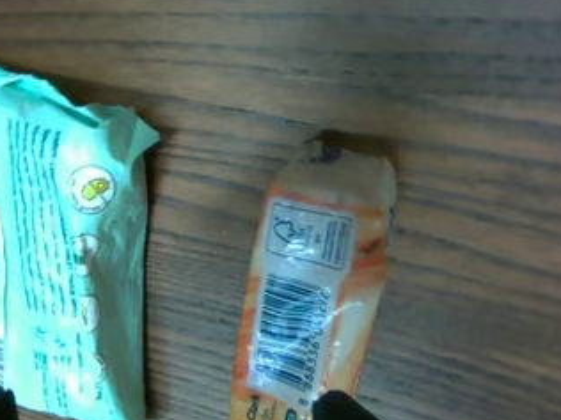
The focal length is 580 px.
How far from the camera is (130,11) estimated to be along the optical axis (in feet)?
0.533

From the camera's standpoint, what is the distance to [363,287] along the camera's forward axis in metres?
0.122

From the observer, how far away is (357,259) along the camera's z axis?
119 millimetres

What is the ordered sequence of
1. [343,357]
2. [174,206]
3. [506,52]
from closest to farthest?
[343,357], [506,52], [174,206]

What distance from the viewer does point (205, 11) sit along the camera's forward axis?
0.160 m

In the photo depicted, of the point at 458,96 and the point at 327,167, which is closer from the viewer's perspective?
the point at 327,167

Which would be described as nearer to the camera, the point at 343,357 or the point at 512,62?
the point at 343,357

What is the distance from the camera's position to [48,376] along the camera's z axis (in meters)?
0.174

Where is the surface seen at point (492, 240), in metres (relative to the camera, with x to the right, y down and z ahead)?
(0.055, 0.008, 0.166)

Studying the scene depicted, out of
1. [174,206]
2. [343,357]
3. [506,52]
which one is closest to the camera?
[343,357]

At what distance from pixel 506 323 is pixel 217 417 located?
0.093 metres

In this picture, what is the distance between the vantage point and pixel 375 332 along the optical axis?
0.580 ft

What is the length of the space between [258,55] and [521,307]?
9.8 cm

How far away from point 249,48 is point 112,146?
4.8cm

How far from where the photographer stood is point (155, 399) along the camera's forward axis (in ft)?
0.637

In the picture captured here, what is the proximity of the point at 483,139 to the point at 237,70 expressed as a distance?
67 millimetres

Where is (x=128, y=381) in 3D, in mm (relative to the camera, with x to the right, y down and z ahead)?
(-48, 55, 179)

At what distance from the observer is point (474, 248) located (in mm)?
167

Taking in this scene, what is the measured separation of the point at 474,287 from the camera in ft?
0.556

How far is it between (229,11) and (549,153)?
0.294ft

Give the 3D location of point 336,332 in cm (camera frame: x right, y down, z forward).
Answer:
(1.1, 2.5, 12.4)

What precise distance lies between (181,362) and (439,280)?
8.4cm

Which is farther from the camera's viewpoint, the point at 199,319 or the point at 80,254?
the point at 199,319
